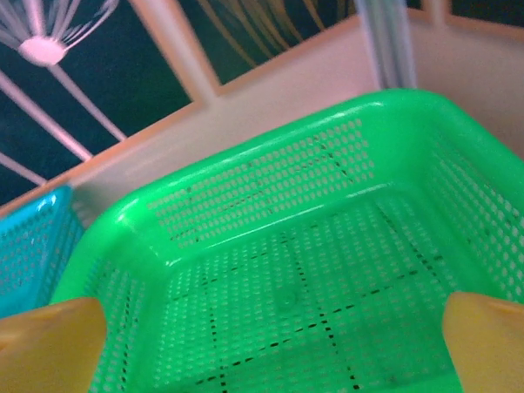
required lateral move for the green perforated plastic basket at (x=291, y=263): right
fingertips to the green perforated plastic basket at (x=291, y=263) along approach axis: 206 mm
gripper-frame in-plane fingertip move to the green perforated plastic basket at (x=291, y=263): right by 24 mm, down by 149 mm
